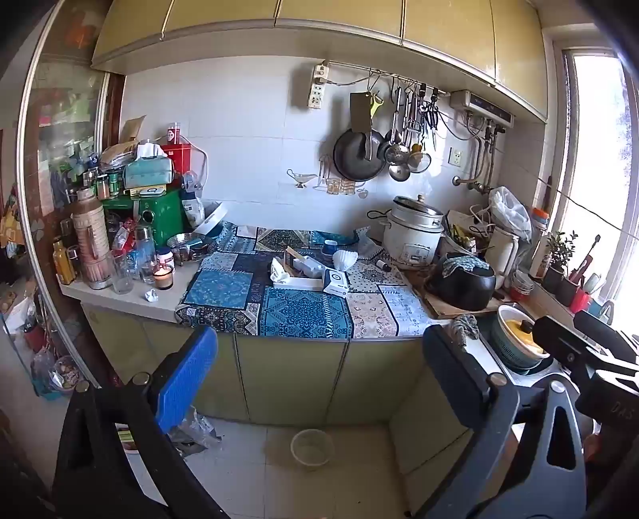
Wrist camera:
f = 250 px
- more remote of pixel (397, 354) and pixel (227, 312): Pixel (397, 354).
- pixel (316, 103) distance from viewpoint: 78 centimeters.
- spatial distance pixel (242, 353) to pixel (144, 133): 99 centimeters.
- Distance (pixel (397, 354), pixel (227, 312)): 51 centimeters.
- pixel (242, 353) camera distance: 66 centimeters.
